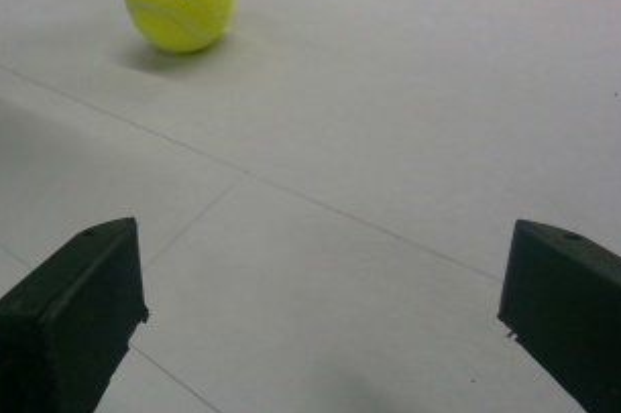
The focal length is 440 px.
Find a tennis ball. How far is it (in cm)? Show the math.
Position in the image: (178, 9)
Edge pixels: (129, 14), (231, 14)
Apparent span = 231 - 129 = 102 px
Real span ≈ 6.1 cm
Depth = focal length * real span / apparent span = 440 * 6.1 / 102 = 26.3 cm
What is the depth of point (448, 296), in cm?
15.9
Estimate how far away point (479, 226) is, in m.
0.180
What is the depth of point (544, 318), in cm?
7.7
